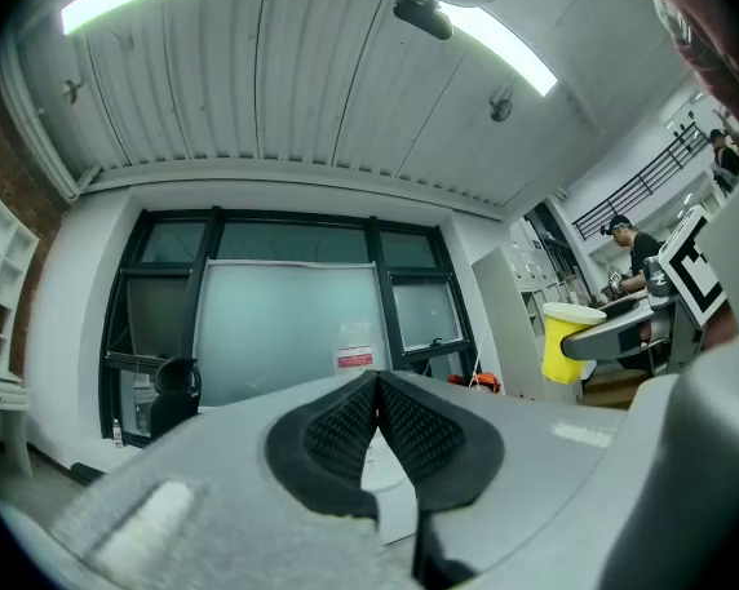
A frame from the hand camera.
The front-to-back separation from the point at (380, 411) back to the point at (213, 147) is 3.6 feet.
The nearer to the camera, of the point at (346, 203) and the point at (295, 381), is the point at (295, 381).
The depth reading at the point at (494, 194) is 7.6 feet.
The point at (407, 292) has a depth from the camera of 6.6 feet.
